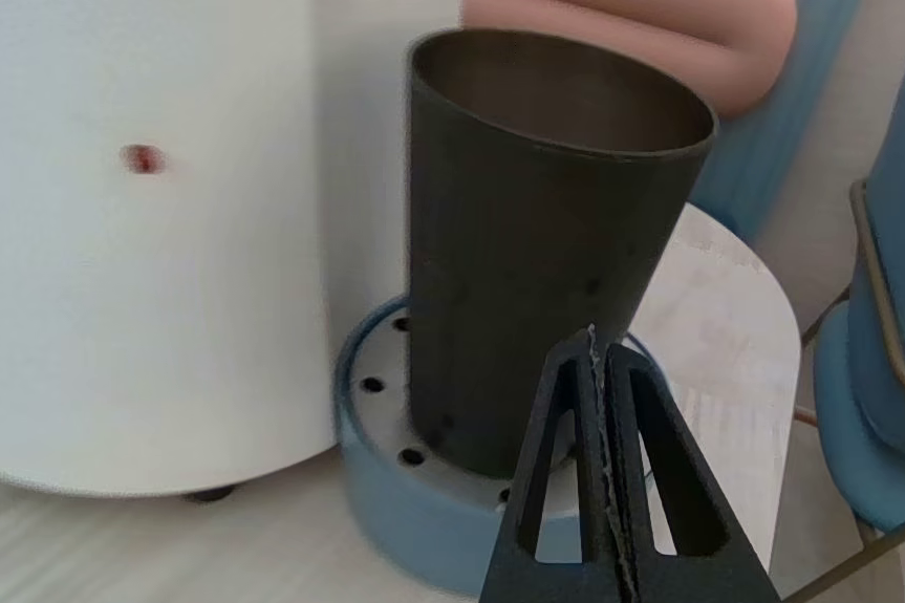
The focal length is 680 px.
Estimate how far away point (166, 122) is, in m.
0.152
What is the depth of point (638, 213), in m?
0.151
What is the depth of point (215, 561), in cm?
24.1
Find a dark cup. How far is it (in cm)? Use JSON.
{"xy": [594, 179], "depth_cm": 14.0}
